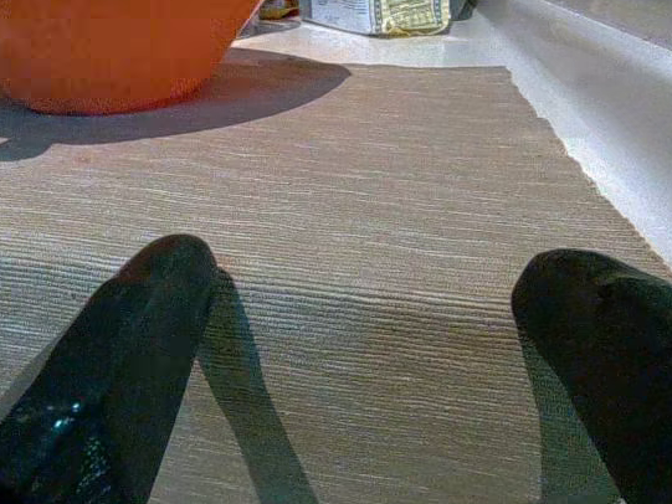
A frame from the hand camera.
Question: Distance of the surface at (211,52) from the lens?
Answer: 20.8cm

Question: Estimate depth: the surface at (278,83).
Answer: 26.2cm

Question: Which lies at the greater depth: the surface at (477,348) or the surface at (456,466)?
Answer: the surface at (456,466)

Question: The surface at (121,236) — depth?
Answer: 12.6cm

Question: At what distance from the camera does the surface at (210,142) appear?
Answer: 18.5cm

